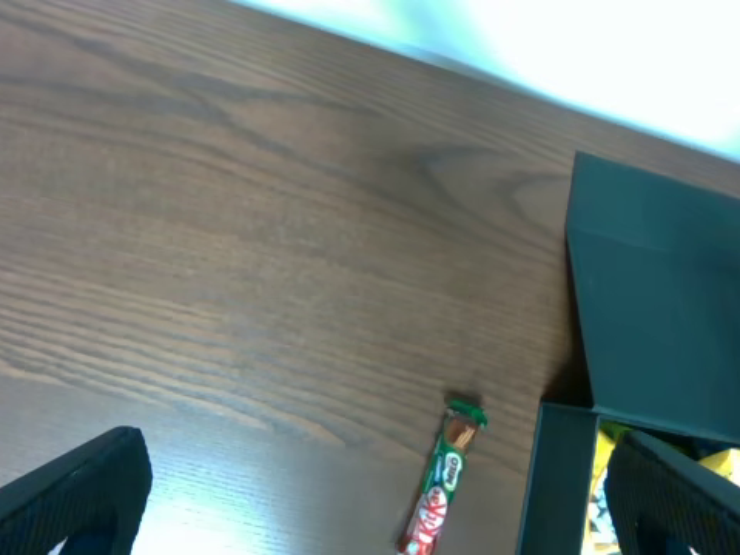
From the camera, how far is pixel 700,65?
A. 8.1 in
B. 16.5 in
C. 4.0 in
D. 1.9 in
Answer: B
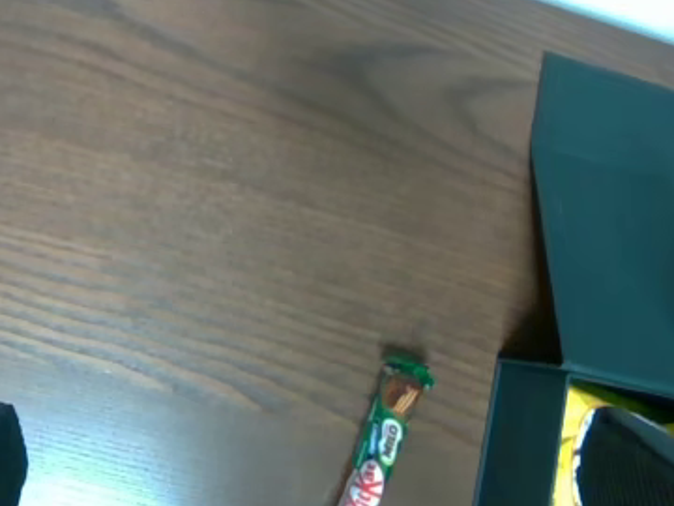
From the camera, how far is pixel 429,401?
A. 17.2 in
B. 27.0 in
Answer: A
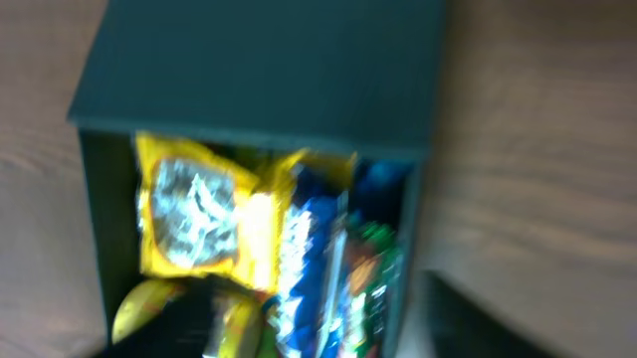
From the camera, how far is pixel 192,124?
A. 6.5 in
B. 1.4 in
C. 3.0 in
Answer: A
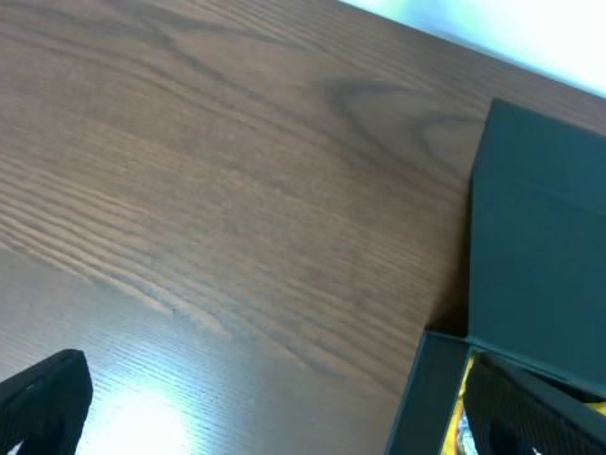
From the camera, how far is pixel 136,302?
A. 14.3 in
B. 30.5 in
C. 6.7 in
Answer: A
